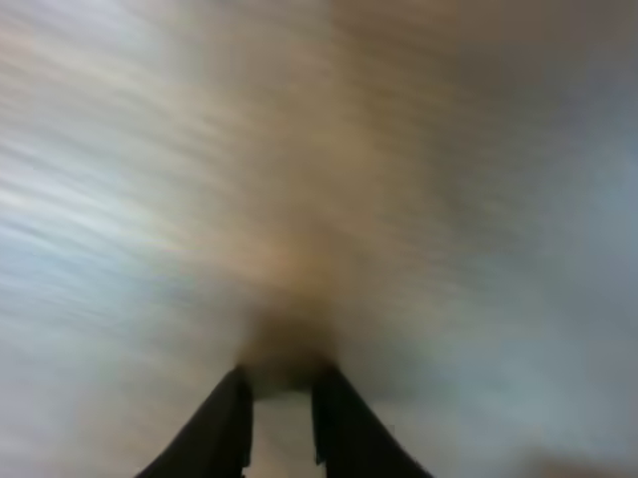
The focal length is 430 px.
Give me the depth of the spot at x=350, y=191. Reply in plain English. 79 millimetres from the camera.
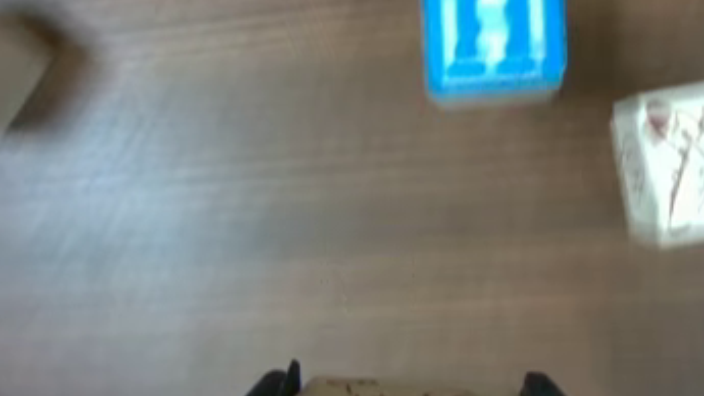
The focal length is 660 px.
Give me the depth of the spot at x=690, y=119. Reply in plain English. 135 millimetres from the camera.
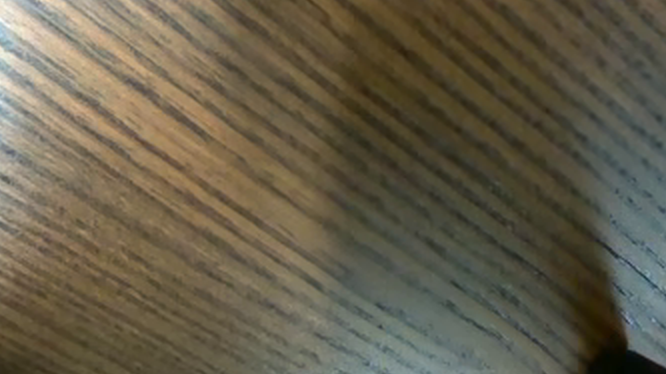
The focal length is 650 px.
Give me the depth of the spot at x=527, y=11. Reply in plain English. 77 millimetres from the camera.
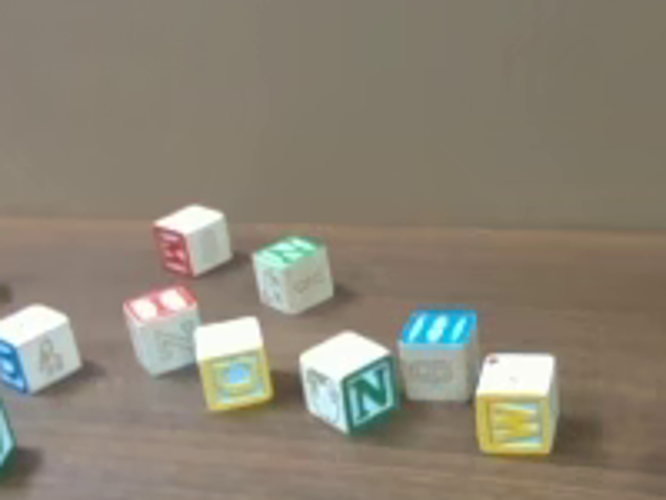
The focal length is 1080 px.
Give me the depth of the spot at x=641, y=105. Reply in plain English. 595 millimetres from the camera.
